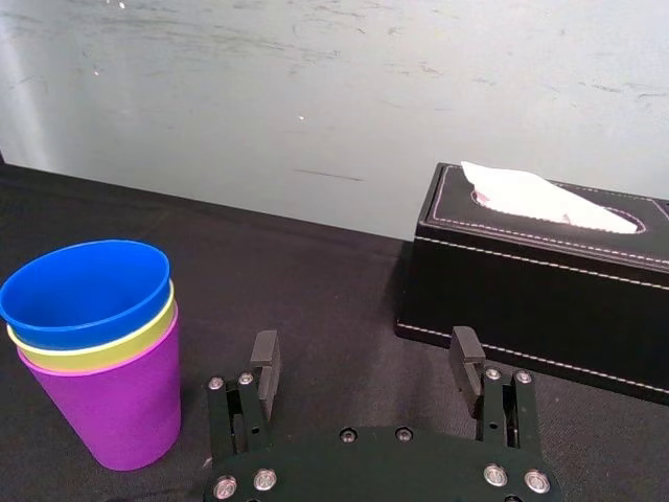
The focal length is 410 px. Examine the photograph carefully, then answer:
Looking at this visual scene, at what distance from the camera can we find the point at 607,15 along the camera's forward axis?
1.599 ft

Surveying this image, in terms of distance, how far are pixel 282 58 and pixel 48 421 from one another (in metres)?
0.57

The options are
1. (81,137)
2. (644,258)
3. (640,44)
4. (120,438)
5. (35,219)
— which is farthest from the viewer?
(81,137)

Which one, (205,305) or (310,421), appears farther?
(205,305)

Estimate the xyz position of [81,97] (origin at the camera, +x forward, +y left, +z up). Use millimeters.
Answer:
(778, 491, 305)

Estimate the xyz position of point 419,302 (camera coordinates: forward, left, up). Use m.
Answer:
(0.285, -0.056, -0.031)

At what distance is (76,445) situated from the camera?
21.7 centimetres

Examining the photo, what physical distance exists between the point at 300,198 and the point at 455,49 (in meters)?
0.34

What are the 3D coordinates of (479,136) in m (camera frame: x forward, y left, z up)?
(0.598, -0.205, 0.177)

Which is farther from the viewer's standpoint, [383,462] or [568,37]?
[568,37]

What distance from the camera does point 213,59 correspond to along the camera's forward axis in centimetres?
66.1

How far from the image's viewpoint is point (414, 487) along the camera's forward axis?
108mm

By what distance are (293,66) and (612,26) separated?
422mm

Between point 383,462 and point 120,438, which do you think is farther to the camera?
point 120,438

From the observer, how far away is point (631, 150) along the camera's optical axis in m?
0.55

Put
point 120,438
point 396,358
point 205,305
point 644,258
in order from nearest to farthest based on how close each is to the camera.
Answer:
point 120,438 → point 644,258 → point 396,358 → point 205,305

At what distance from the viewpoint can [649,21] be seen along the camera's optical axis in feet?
1.57

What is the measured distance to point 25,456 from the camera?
21.0cm

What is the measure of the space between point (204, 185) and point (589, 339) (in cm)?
70.2

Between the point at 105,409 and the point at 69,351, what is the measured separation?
3.5 centimetres

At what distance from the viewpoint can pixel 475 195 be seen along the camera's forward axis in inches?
11.75

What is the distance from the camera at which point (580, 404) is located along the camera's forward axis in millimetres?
263

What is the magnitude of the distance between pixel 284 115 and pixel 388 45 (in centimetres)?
19.6
